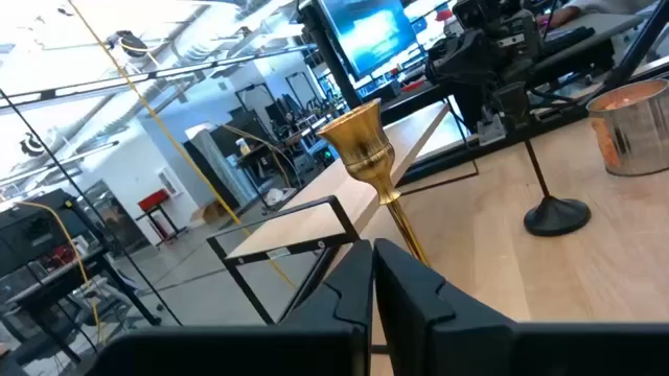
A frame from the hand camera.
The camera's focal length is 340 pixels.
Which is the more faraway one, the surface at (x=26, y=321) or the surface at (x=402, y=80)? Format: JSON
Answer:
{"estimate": "surface at (x=26, y=321)"}
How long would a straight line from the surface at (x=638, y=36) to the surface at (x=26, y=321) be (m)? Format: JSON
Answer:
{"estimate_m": 3.38}
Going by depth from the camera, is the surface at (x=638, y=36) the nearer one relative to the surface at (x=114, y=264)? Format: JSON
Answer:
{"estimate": true}
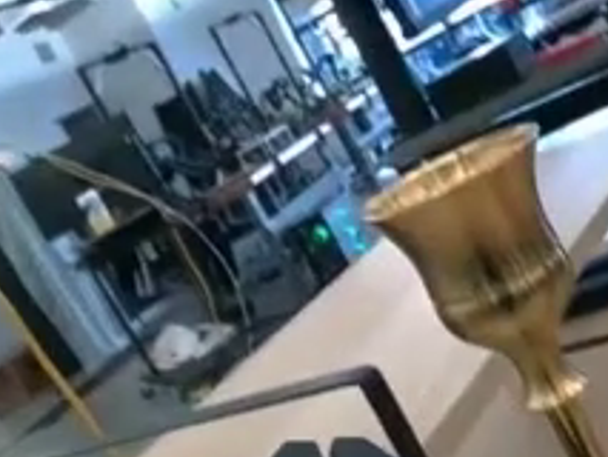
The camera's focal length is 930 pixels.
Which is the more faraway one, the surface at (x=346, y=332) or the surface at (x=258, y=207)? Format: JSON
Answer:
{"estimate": "surface at (x=258, y=207)"}
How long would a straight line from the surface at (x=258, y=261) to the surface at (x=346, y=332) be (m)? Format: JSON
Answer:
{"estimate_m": 4.51}
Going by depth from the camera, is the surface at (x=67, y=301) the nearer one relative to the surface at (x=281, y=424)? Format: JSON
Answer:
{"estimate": false}
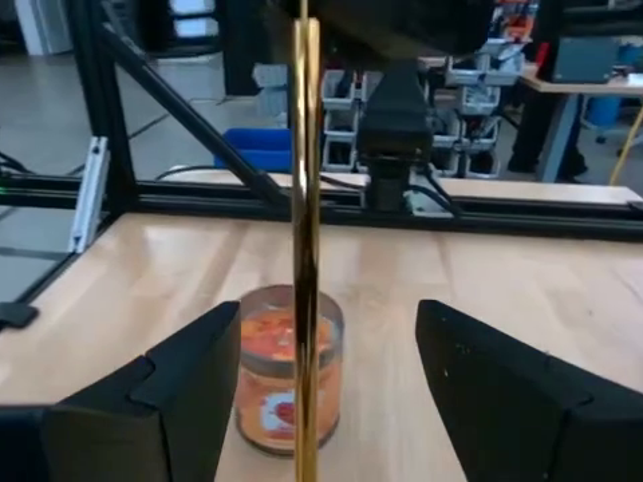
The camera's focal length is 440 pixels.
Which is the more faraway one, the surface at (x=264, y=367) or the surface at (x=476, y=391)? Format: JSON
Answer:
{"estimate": "surface at (x=264, y=367)"}
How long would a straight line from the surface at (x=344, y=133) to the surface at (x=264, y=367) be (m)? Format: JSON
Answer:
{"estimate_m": 2.00}
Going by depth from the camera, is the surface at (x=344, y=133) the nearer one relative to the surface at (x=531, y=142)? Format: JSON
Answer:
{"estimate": true}
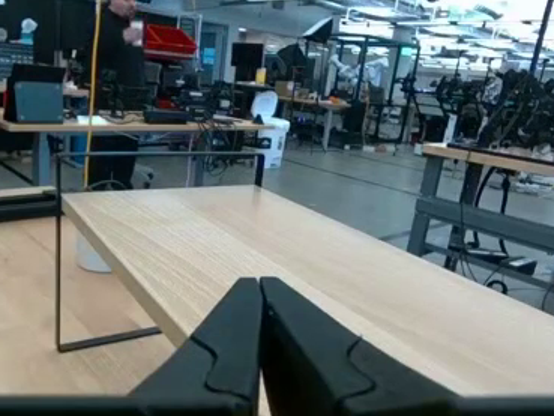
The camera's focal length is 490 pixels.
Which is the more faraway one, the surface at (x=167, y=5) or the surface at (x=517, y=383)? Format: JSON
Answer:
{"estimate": "surface at (x=167, y=5)"}
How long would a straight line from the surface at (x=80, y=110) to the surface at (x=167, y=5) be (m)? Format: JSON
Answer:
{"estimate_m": 2.60}
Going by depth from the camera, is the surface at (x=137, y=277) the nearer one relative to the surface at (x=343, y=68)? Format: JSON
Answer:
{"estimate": true}
